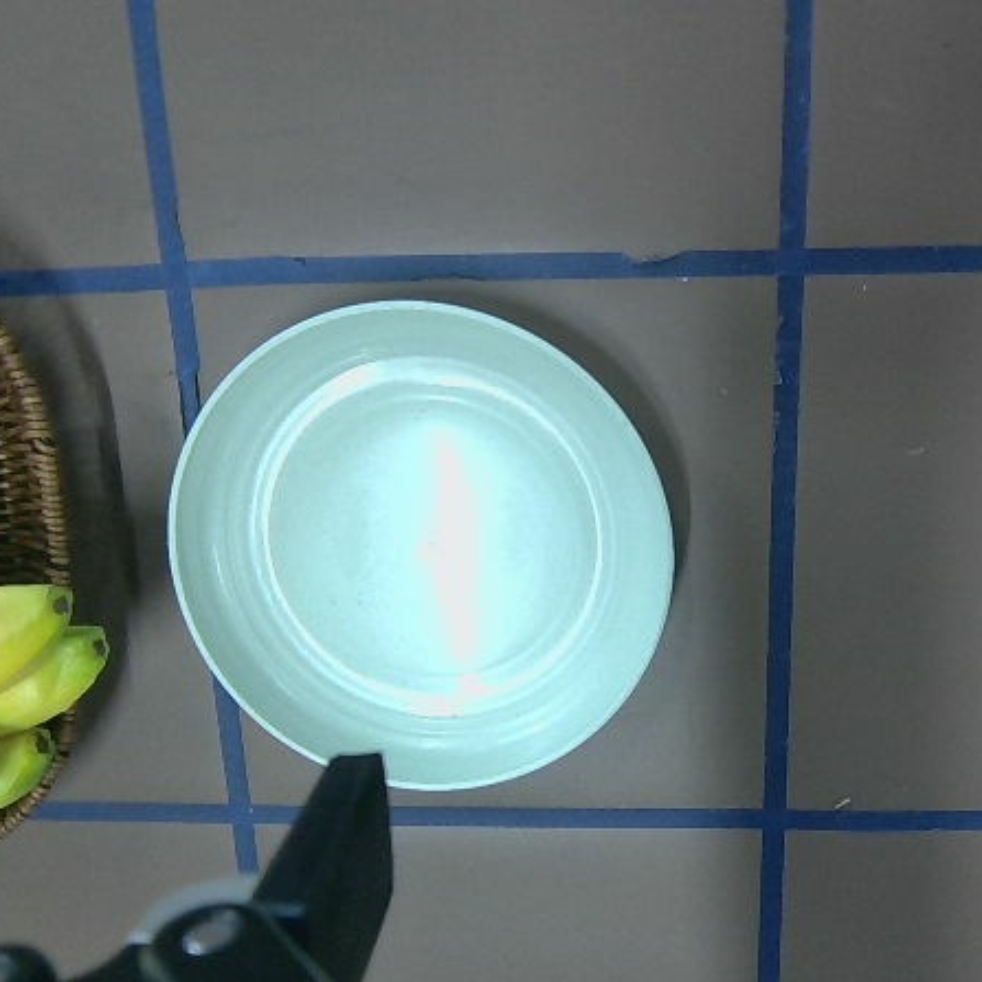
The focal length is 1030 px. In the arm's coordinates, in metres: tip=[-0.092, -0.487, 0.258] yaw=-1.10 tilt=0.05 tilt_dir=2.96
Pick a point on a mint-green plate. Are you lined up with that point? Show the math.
Mint-green plate: pixel (420, 532)
Spot straight below the gripper: (683, 462)
Gap right in the image ≈ -0.108 m
Gap up in the image ≈ -0.027 m
Image right, in the arm's axes = (cos(yaw), sin(yaw)) = (cos(-1.10), sin(-1.10)) = (0.454, -0.891)
Image up, in the arm's axes = (-sin(yaw), cos(yaw)) = (0.891, 0.454)
Move = gap right × image right + gap up × image up = -0.108 × (0.454, -0.891) + (-0.027) × (0.891, 0.454) = (-0.073, 0.084) m
Target = tip + move = (-0.092, -0.487) + (-0.073, 0.084) = (-0.165, -0.403) m
Distance to move = √((-0.073)² + 0.084²) = 0.111 m
Lined up (within 0.02 m)? 0.111 ≥ 0.02, so no
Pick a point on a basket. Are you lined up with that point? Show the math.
Basket: pixel (1, 532)
Spot straight below the gripper: (683, 462)
Gap right in the image ≈ -0.284 m
Gap up in the image ≈ -0.026 m
Image right, in the arm's axes = (cos(yaw), sin(yaw)) = (cos(-1.10), sin(-1.10)) = (0.454, -0.891)
Image up, in the arm's axes = (-sin(yaw), cos(yaw)) = (0.891, 0.454)
Move = gap right × image right + gap up × image up = -0.284 × (0.454, -0.891) + (-0.026) × (0.891, 0.454) = (-0.152, 0.241) m
Target = tip + move = (-0.092, -0.487) + (-0.152, 0.241) = (-0.244, -0.246) m
Distance to move = √((-0.152)² + 0.241²) = 0.285 m
Lined up (within 0.02 m)? 0.285 ≥ 0.02, so no
